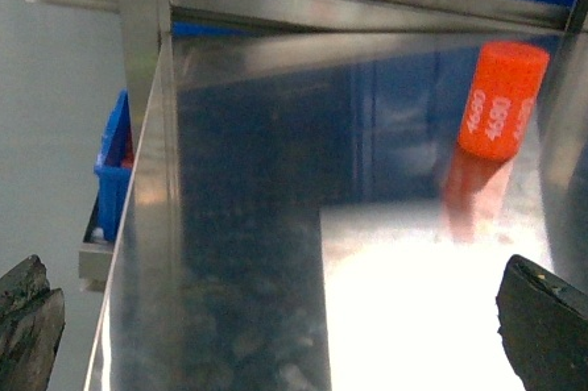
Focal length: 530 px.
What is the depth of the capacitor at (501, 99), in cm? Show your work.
Physical span ≈ 4.6 cm
Edge pixels: (470, 90), (532, 109)
Apparent span = sqrt((532 - 470)^2 + (109 - 90)^2) = 65 px
Distance from the camera = focal length * physical span / apparent span = 530 * 4.6 / 65 = 37.5 cm
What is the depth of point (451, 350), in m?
0.259
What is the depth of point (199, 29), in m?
0.762
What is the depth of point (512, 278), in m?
0.095
